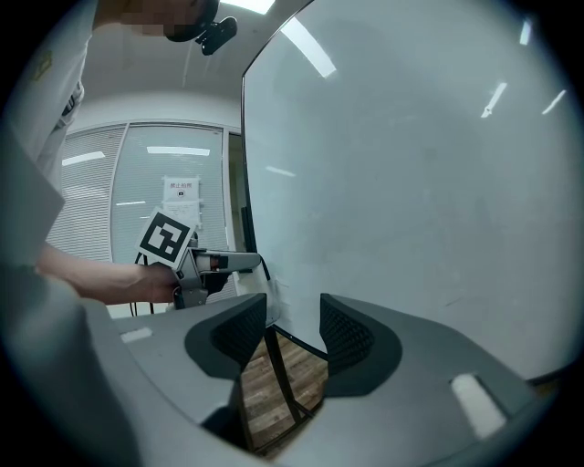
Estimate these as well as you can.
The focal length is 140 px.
* **Distance (the surface at <264, 180>, the surface at <199, 238>):** 1.142 meters
* **closer: the surface at <186, 191> or the surface at <264, 180>:** the surface at <264, 180>
* **farther target (the surface at <307, 107>, the surface at <235, 193>):** the surface at <235, 193>
* **measured depth of the surface at <199, 238>:** 1.102 meters
* **the surface at <209, 213> distance from lens:** 1.174 meters
* **the surface at <307, 212> camera range:** 0.202 meters
